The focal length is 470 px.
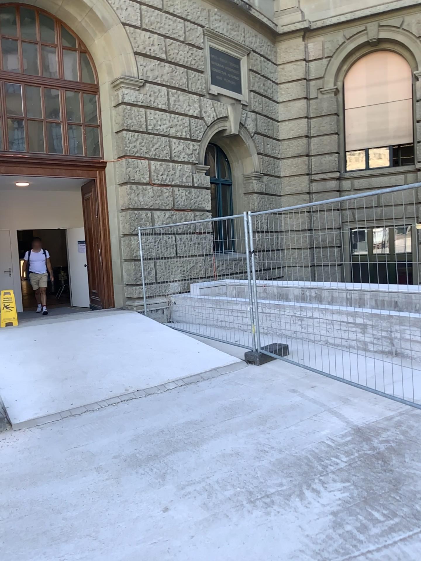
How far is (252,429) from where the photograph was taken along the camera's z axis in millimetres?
4031

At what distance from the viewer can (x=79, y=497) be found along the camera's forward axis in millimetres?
3146

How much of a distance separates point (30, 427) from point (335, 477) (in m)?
2.86

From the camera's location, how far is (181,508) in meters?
2.92

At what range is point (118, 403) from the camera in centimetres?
492

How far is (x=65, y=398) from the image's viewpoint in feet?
15.9

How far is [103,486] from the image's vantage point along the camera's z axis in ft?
10.7

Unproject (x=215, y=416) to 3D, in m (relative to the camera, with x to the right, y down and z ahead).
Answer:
(0.05, 1.34, 4.38)

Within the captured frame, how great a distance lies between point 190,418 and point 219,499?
141 cm

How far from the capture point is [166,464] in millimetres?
3514

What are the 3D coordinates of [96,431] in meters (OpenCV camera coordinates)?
(-1.03, 1.43, 4.23)

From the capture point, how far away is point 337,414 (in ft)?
13.9

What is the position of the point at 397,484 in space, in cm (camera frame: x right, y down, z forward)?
(120, 135, 299)

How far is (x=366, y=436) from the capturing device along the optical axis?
12.2 feet
